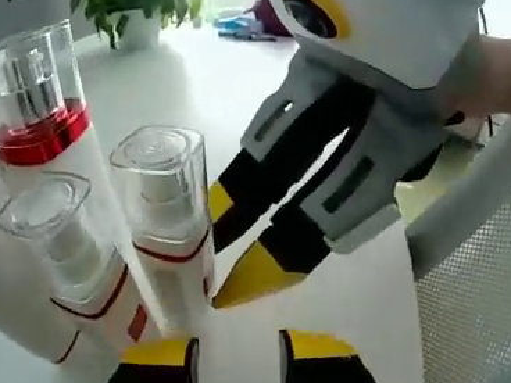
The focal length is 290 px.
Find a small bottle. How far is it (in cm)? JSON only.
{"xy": [160, 161], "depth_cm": 9.5}
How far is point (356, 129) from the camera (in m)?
0.113
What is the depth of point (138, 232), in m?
0.108
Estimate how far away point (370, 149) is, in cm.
10.5
